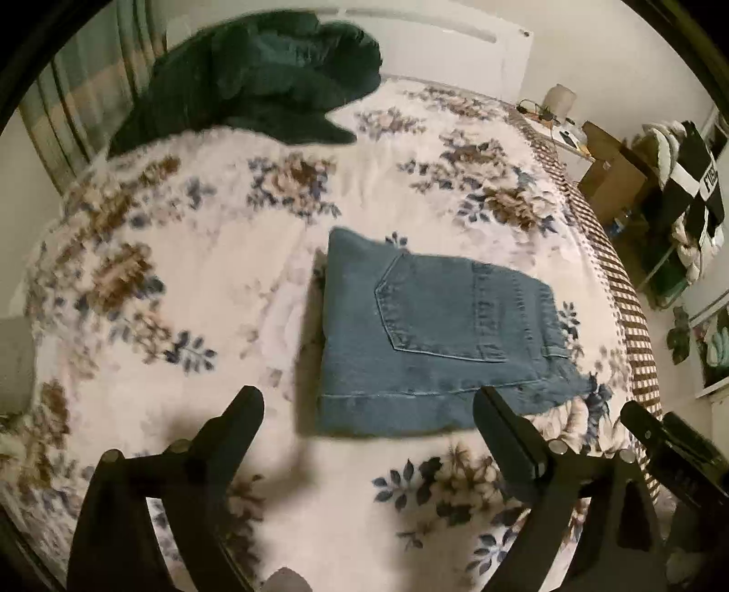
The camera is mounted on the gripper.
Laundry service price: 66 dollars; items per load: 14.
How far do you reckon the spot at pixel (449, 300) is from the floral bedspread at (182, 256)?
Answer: 40.4 centimetres
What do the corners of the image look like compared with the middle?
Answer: Dark, rounded off by black vignetting
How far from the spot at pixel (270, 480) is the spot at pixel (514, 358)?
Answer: 29.9 centimetres
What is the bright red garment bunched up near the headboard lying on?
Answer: The garment near the headboard is dark green or blackish, not bright red, and it is lying on the bed.
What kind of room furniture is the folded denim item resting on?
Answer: It is resting on a bed covered with a flower-patterned spread.
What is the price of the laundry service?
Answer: 66 dollars
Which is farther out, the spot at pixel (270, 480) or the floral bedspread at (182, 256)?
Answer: the floral bedspread at (182, 256)
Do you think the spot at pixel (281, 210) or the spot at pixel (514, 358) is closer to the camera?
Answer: the spot at pixel (514, 358)
